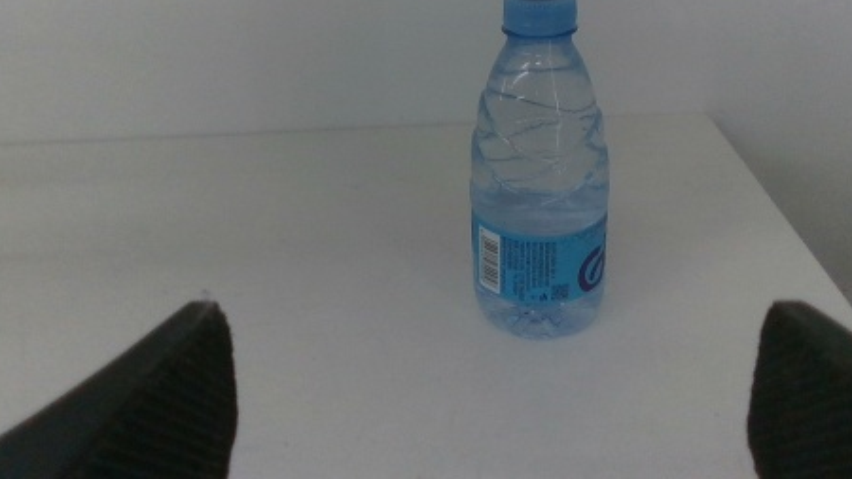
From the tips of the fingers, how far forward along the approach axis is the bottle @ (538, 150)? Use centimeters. about 26.1 cm
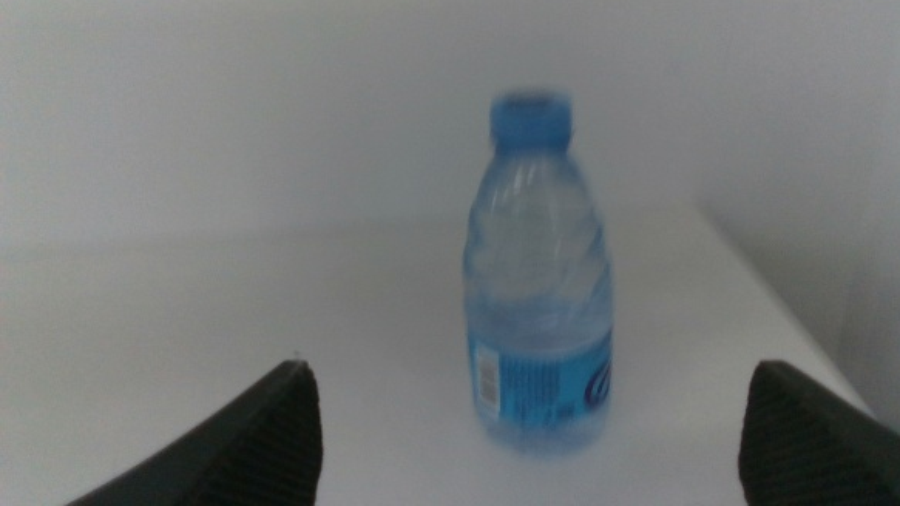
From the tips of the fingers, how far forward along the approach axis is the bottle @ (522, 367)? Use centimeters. about 15.8 cm
